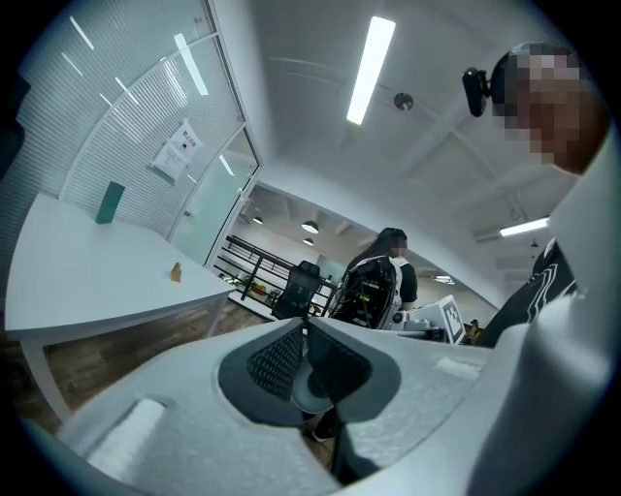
Operator: Estimate the camera's range to the spot at 260,138. Measure in feet.
Robot: 6.3 feet.
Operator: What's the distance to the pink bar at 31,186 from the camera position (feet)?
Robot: Pink bar not found.
Operator: The spot at 301,155 is how far from the spot at 433,294 (feet)?
Robot: 21.3 feet.
